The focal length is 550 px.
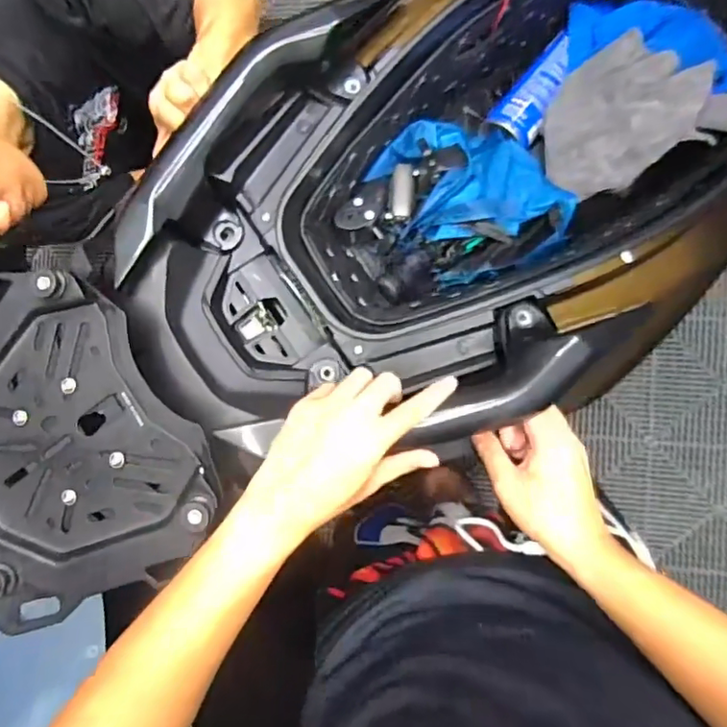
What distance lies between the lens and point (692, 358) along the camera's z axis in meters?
1.34

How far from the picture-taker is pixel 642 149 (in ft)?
2.11

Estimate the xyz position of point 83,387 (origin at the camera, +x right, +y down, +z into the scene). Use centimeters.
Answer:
(-24.5, 1.9, 44.7)

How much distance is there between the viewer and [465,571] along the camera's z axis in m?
0.55

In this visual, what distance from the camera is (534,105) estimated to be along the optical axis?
0.69 meters

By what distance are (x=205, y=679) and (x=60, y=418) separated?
0.786ft

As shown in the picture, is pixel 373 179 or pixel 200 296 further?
pixel 373 179

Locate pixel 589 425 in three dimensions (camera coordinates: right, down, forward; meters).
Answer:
(0.504, 0.134, 1.359)

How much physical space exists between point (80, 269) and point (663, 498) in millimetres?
1355

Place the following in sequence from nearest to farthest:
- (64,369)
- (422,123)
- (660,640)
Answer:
(660,640) → (64,369) → (422,123)

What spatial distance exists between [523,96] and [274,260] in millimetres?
400

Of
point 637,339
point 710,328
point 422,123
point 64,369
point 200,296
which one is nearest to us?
point 64,369

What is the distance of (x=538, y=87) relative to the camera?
690mm

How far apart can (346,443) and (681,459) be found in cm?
118.5

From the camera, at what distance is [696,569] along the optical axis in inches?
54.42

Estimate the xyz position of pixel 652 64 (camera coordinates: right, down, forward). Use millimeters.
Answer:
(323, -346, 647)

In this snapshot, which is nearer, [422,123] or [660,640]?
[660,640]

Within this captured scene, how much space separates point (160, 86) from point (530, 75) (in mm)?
467

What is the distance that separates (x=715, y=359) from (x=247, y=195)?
121.6cm

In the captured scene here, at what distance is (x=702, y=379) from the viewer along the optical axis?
1336 millimetres

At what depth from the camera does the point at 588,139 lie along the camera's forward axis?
2.127 feet

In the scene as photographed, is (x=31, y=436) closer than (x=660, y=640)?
No

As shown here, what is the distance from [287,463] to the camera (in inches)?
16.28
